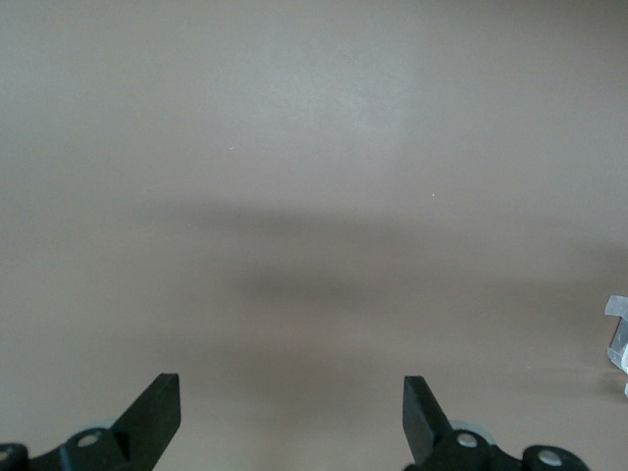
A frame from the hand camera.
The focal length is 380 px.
[INFO] sensor-to-point [357, 302] distance: 54.9 centimeters
[INFO] point [368, 231] depth: 52.6 centimeters
[INFO] point [329, 220] camera depth: 52.2 centimeters
[INFO] measured depth of point [111, 248]: 52.8 centimeters
